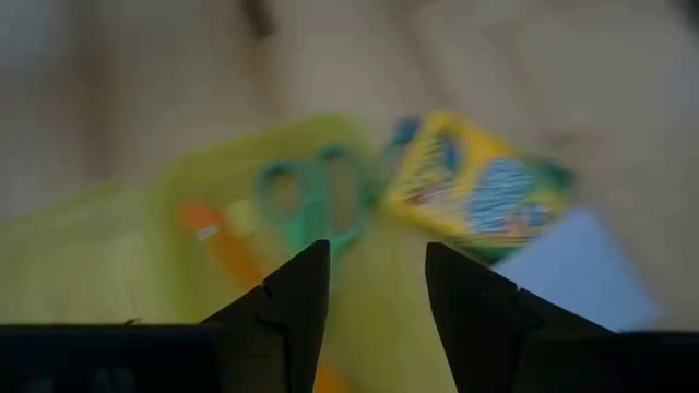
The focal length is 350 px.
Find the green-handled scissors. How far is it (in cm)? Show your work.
Position in the image: (307, 223)
Edge pixels: (304, 161), (333, 260)
Span in the image = sqrt((333 - 304)^2 + (260 - 161)^2) = 103 px
Physical span ≈ 7.3 cm
Distance from the camera = focal length * physical span / span in the image = 350 * 7.3 / 103 = 24.8 cm
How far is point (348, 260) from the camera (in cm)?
23.3
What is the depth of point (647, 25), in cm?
27.0
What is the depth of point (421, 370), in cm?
21.4
